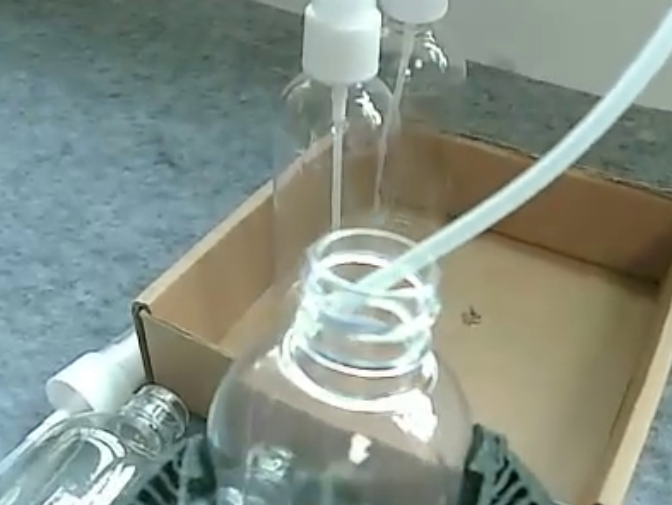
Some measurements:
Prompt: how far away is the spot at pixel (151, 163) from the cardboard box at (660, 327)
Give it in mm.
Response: 249

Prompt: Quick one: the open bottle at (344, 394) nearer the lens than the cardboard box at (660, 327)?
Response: yes

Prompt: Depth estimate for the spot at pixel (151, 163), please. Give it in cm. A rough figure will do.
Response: 38

